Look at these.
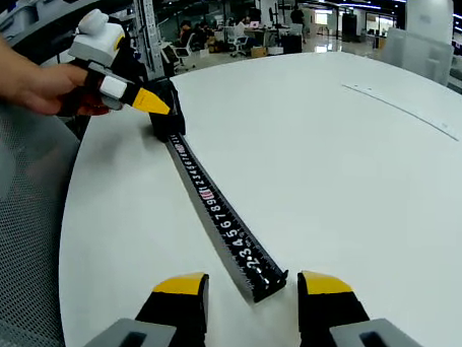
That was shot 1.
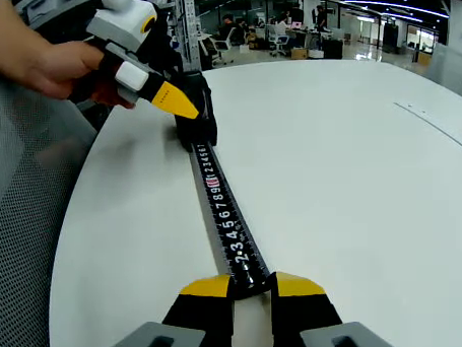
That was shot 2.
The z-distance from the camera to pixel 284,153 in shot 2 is 23.2 cm.
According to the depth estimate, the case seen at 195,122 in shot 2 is 23.8 cm from the camera.
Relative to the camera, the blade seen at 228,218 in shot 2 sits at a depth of 15.4 cm.
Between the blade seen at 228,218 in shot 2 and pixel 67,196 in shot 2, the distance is 23.8 cm.
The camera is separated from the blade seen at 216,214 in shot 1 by 17.1 cm.
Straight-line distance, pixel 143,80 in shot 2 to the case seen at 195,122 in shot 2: 7.6 cm.
